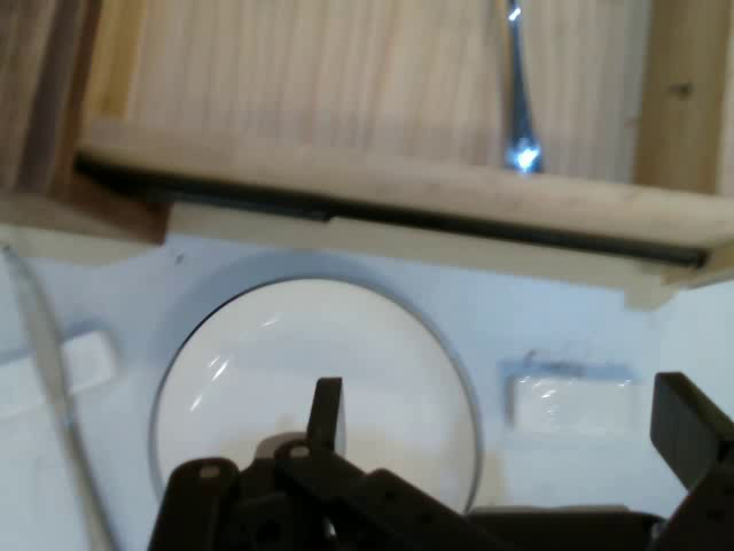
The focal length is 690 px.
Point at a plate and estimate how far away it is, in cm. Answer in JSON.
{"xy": [237, 387], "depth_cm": 41.4}
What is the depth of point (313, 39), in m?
0.415
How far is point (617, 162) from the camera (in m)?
0.405
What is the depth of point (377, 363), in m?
0.410
